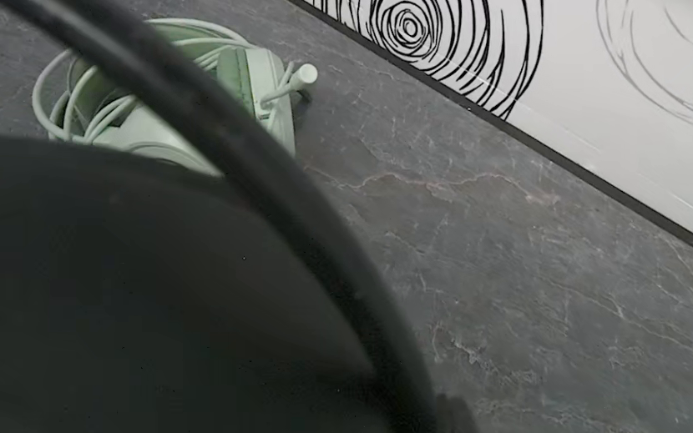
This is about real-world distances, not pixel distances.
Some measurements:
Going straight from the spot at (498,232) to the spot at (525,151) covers 10.9 cm.
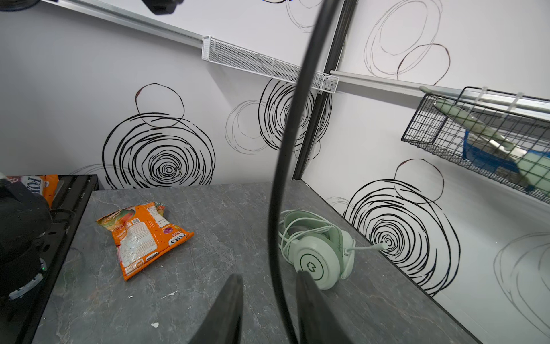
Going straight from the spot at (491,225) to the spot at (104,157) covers 96.4 cm.
